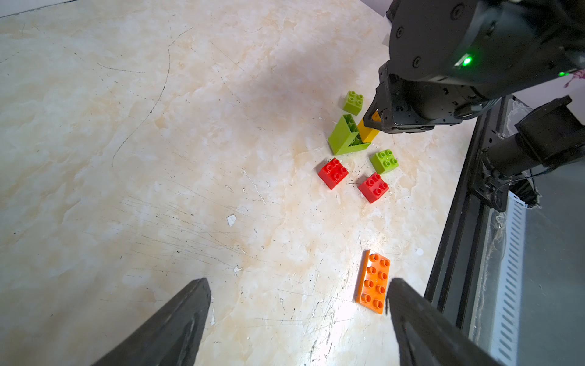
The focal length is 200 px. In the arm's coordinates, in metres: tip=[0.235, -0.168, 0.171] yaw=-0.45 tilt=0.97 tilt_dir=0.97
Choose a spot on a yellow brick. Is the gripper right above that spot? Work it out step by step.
Yellow brick: pixel (368, 132)
Spot straight below the gripper: (265, 290)
Error right in the image ≈ 0.142 m
Error up in the image ≈ 0.202 m
Image right, in the arm's axes = (cos(yaw), sin(yaw)) = (cos(-0.45), sin(-0.45)) = (0.900, -0.435)
Image up, in the arm's axes = (-sin(yaw), cos(yaw)) = (0.435, 0.900)
Move = error right × image right + error up × image up = 0.142 × (0.900, -0.435) + 0.202 × (0.435, 0.900) = (0.216, 0.120) m
Goal = tip + move = (0.235, -0.168) + (0.216, 0.120) = (0.451, -0.048) m
Distance to move = √(0.216² + 0.120²) = 0.247 m
Lined up (within 0.02 m)? 0.247 ≥ 0.02, so no
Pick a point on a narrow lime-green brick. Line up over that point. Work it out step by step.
Narrow lime-green brick: pixel (384, 163)
Spot straight below the gripper: (265, 290)
Error right in the image ≈ 0.180 m
Error up in the image ≈ 0.170 m
Image right, in the arm's axes = (cos(yaw), sin(yaw)) = (cos(-0.45), sin(-0.45)) = (0.900, -0.435)
Image up, in the arm's axes = (-sin(yaw), cos(yaw)) = (0.435, 0.900)
Move = error right × image right + error up × image up = 0.180 × (0.900, -0.435) + 0.170 × (0.435, 0.900) = (0.236, 0.075) m
Goal = tip + move = (0.235, -0.168) + (0.236, 0.075) = (0.471, -0.093) m
Distance to move = √(0.236² + 0.075²) = 0.248 m
Lined up already (within 0.02 m)? 0.248 ≥ 0.02, so no
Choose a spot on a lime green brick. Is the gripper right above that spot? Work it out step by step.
Lime green brick: pixel (346, 142)
Spot straight below the gripper: (265, 290)
Error right in the image ≈ 0.108 m
Error up in the image ≈ 0.186 m
Image right, in the arm's axes = (cos(yaw), sin(yaw)) = (cos(-0.45), sin(-0.45)) = (0.900, -0.435)
Image up, in the arm's axes = (-sin(yaw), cos(yaw)) = (0.435, 0.900)
Move = error right × image right + error up × image up = 0.108 × (0.900, -0.435) + 0.186 × (0.435, 0.900) = (0.178, 0.120) m
Goal = tip + move = (0.235, -0.168) + (0.178, 0.120) = (0.413, -0.048) m
Distance to move = √(0.178² + 0.120²) = 0.215 m
Lined up (within 0.02 m)? 0.215 ≥ 0.02, so no
